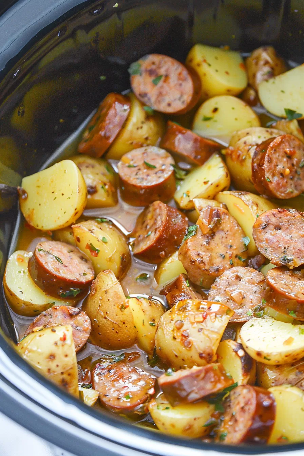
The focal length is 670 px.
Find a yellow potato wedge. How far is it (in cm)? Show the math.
Location: (109, 314)
Opposite edges: (100, 272), (117, 348)
Apparent size = sqrt((117 - 100)^2 + (348 - 272)^2) = 78 px
Real size ≈ 3.7 cm
Distance from the camera = focal length * real size / apparent size = 670 * 3.7 / 78 = 31.8 cm
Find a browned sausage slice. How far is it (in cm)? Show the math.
Location: (213, 246)
Opposite edges: (195, 282), (228, 212)
Apparent size = sqrt((228 - 195)^2 + (282 - 212)^2) = 77 px
Real size ≈ 3.8 cm
Distance from the camera = focal length * real size / apparent size = 670 * 3.8 / 77 = 33.1 cm
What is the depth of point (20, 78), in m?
0.322
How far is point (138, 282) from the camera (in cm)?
34.2
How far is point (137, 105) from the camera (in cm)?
37.2
